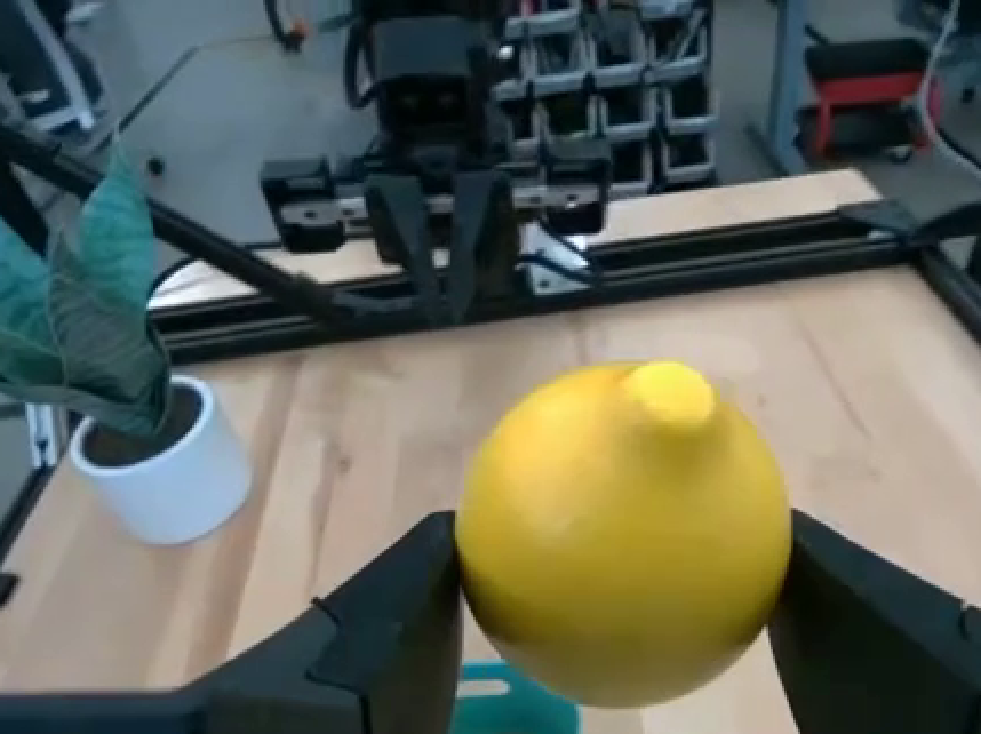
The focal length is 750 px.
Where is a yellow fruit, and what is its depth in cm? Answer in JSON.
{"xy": [625, 513], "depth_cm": 8.1}
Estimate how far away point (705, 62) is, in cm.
205.3
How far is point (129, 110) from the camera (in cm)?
334.0
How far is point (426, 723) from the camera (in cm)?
7.9
